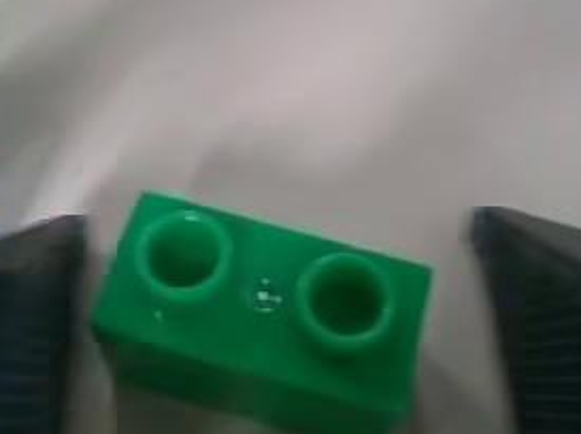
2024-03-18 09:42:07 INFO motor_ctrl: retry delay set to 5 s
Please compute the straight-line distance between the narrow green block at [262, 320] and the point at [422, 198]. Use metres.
0.036 meters
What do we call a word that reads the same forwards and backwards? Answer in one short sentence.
It is called a palindrome.
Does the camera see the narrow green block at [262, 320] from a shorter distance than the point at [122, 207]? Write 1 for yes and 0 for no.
1
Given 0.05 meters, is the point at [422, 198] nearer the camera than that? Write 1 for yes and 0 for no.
0
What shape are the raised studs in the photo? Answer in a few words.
Round, hollow cylinders
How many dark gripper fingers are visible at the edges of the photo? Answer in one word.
Two
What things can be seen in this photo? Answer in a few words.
A green toy brick, two dark gripper fingers and a pale surface
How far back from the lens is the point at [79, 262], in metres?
0.103 meters
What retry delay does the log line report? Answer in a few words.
5 s
